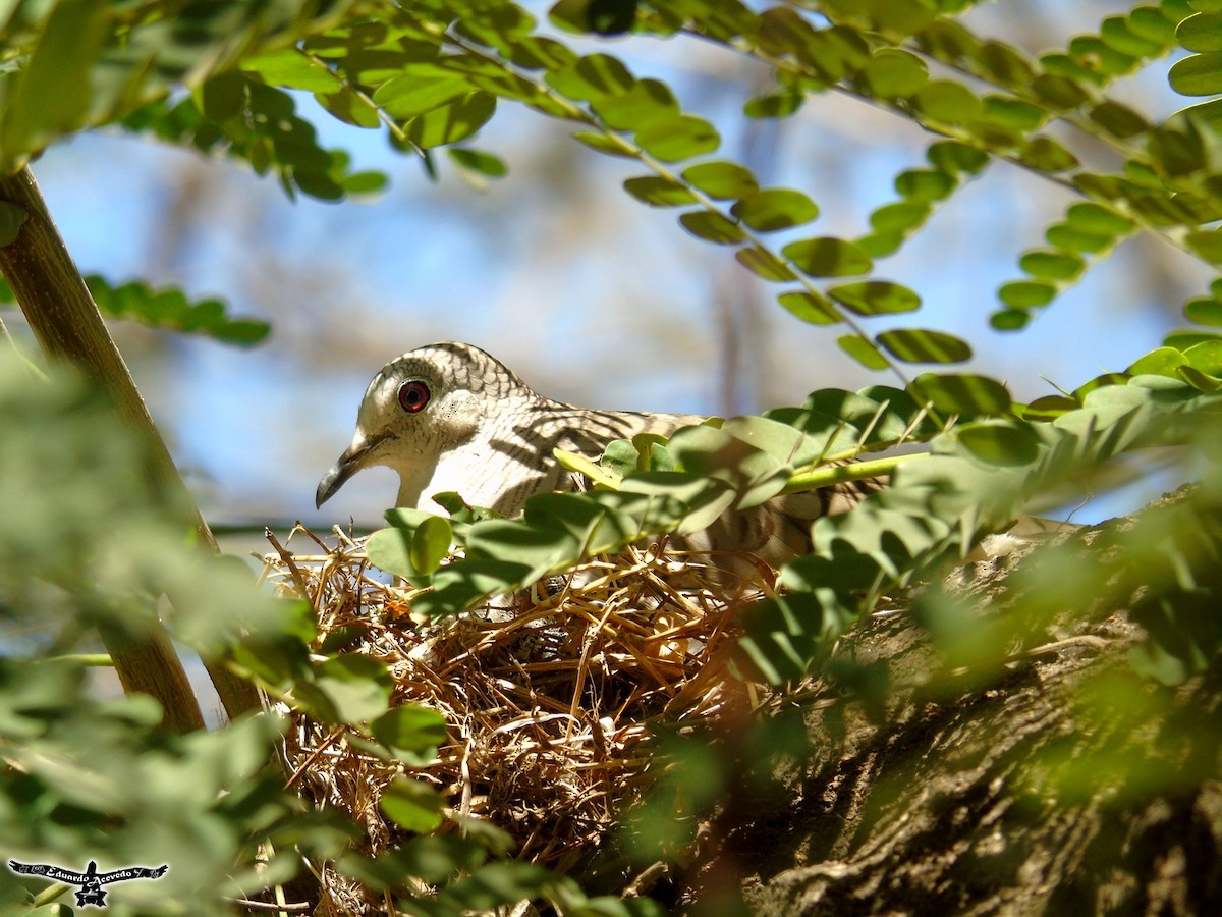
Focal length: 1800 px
Question: The green leaf near (175, 311) is how far from the camera? (in inches)
Answer: about 15.3 inches

Question: Checking: how far is point (633, 100) from my camera right now? (in inches)
Answer: about 9.8 inches

Question: For this image, determine the depth of point (931, 187). (in inches)
Answer: about 11.0 inches

Question: Please report the distance between the lens and point (15, 432). (in inches)
Answer: about 8.7 inches

Question: What's the distance from my viewpoint to point (651, 656)? (in inches)
Answer: about 13.2 inches

Question: Say how far point (651, 656) is from the green leaf near (175, 311). (in inches)
Answer: about 5.2 inches

